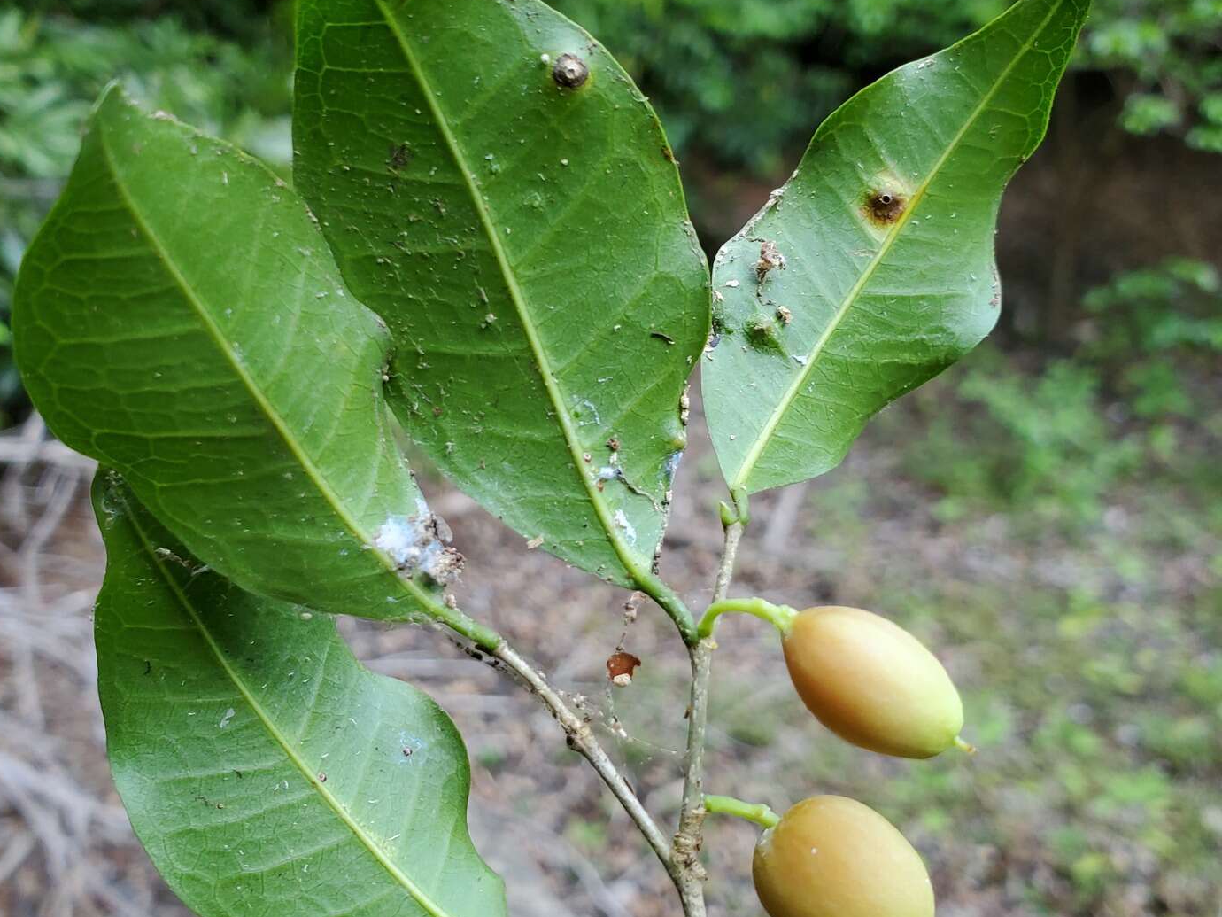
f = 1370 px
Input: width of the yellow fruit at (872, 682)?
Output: 0.5 in
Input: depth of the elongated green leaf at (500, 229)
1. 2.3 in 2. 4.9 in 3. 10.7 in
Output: 2
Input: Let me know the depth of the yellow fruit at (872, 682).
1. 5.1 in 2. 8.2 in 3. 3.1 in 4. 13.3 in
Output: 1
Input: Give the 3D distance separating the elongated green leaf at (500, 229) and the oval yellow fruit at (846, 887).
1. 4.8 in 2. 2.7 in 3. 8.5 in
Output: 2
